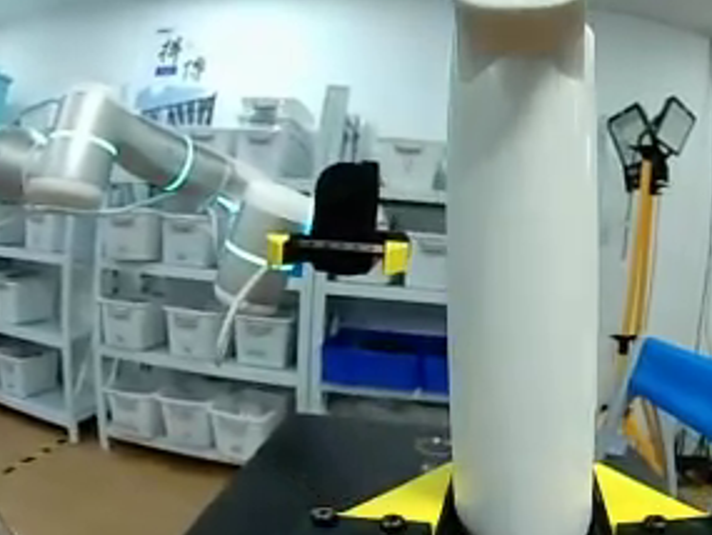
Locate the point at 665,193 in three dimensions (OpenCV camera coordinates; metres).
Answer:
(1.658, -0.422, 2.491)

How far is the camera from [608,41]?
2.537 metres

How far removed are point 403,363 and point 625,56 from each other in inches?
82.02

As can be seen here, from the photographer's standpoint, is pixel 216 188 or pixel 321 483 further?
pixel 216 188

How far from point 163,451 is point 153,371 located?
0.449 metres

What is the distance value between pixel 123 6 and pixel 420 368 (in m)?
3.056

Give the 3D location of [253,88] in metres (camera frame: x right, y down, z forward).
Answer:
(-0.629, -0.985, 2.855)

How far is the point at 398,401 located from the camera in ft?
8.045

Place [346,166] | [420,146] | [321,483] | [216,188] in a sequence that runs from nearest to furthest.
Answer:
[346,166] < [321,483] < [216,188] < [420,146]

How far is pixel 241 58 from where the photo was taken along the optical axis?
287.8 centimetres

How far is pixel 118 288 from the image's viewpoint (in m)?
2.932

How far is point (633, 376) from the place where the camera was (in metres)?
0.560

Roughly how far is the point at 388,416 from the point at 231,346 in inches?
32.65

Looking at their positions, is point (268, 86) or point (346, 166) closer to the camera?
point (346, 166)

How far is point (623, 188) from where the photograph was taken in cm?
250.5

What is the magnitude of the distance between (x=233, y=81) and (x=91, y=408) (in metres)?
1.969

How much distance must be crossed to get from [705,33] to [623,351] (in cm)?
208.7

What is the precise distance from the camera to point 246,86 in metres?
2.864

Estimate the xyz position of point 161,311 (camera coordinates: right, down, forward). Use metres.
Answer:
(-1.008, 0.206, 2.555)

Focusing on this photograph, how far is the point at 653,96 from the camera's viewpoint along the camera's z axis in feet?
8.198

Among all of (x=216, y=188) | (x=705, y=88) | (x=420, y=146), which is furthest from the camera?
(x=705, y=88)

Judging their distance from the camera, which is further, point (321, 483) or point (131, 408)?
point (131, 408)

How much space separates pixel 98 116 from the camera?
72.5 centimetres
